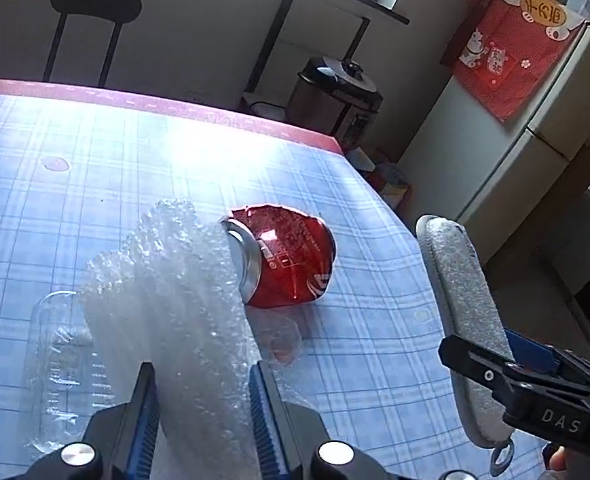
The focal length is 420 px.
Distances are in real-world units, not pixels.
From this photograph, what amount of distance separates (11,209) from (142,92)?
45.30 inches

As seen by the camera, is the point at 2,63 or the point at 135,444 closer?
the point at 135,444

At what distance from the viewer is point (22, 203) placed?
0.983ft

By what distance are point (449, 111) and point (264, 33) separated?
2.731ft

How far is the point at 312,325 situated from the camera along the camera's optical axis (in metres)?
0.352

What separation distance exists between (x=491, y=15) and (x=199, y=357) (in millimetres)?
1831

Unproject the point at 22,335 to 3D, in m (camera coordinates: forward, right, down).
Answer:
(0.225, -0.175, 0.061)

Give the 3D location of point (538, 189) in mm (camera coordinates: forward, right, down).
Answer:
(1629, 1094, -239)

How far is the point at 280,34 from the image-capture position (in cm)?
135.8

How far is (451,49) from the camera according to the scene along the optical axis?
1.616m

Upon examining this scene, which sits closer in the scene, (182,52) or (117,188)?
(117,188)

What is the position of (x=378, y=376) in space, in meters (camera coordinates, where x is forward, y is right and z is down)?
(0.344, 0.075, 0.115)

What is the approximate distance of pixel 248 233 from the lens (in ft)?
1.010

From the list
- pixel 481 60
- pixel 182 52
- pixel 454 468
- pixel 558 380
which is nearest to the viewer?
pixel 558 380

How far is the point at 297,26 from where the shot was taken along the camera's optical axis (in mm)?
1360

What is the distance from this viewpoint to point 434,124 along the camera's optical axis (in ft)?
5.662

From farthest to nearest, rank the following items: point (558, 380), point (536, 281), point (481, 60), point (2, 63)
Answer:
1. point (536, 281)
2. point (481, 60)
3. point (2, 63)
4. point (558, 380)

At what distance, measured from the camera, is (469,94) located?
1557mm

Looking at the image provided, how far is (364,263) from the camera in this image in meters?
0.451

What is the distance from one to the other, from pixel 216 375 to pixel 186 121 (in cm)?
45.1

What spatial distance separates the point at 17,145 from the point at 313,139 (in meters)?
0.413

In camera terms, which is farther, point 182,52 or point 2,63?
point 182,52

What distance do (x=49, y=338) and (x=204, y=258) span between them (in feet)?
0.568
